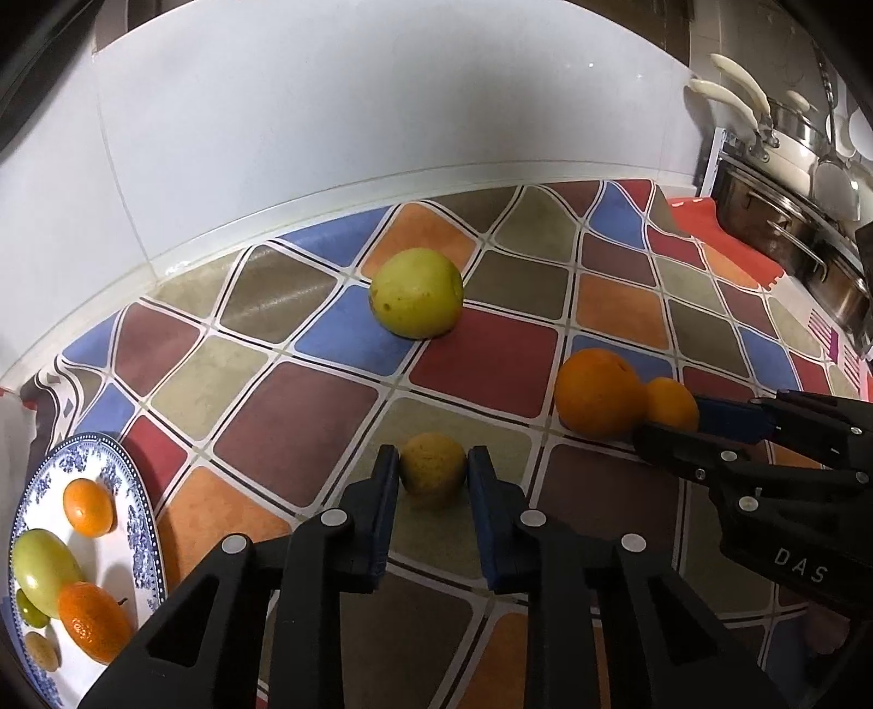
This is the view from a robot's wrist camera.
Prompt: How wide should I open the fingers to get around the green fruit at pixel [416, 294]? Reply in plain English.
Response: I'd say 4.8 centimetres.

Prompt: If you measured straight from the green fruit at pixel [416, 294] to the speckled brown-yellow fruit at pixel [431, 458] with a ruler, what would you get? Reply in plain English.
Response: About 8.0 centimetres apart.

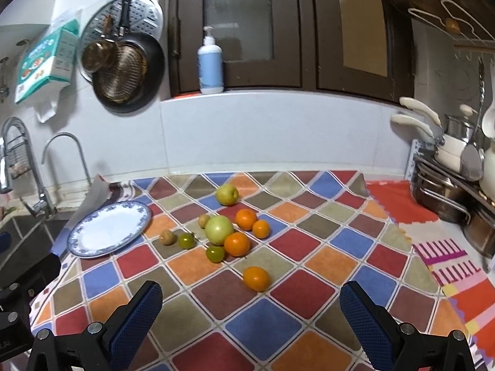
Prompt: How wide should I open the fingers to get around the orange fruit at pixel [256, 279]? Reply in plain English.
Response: I'd say 3.8 centimetres.

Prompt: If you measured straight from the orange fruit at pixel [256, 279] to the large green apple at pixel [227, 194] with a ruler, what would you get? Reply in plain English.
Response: About 23.4 centimetres apart.

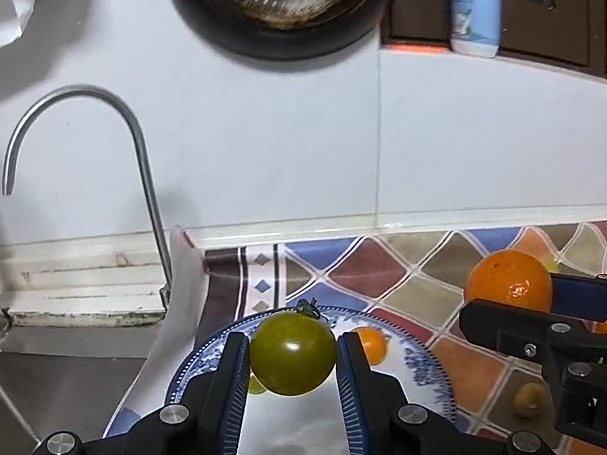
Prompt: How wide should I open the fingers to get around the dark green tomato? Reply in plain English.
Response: I'd say 2.7 centimetres.

